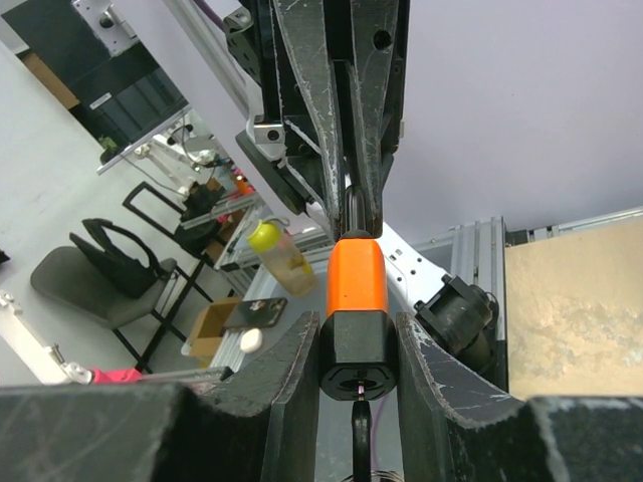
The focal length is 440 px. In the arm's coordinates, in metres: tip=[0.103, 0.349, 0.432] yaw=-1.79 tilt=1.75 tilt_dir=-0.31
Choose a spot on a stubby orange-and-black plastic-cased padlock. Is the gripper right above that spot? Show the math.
Stubby orange-and-black plastic-cased padlock: pixel (357, 331)
Going straight down, the gripper lands at: (361, 324)
Error right in the image ≈ 0.008 m
Error up in the image ≈ -0.021 m
Image right, in the arm's axes = (cos(yaw), sin(yaw)) = (cos(-1.79), sin(-1.79)) = (-0.217, -0.976)
Image up, in the arm's axes = (-sin(yaw), cos(yaw)) = (0.976, -0.217)
Move = error right × image right + error up × image up = 0.008 × (-0.217, -0.976) + (-0.021) × (0.976, -0.217) = (-0.022, -0.003) m
New position = tip + move = (0.103, 0.349) + (-0.022, -0.003) = (0.081, 0.346) m
Distance to move = √((-0.022)² + (-0.003)²) = 0.022 m
Lined up (within 0.02 m)? 0.022 ≥ 0.02, so no
